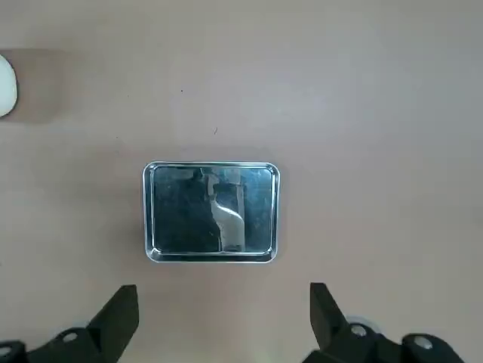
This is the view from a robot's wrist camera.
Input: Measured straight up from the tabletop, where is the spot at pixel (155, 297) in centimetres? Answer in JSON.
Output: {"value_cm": 0.0}
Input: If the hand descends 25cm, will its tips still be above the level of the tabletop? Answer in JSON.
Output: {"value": true}
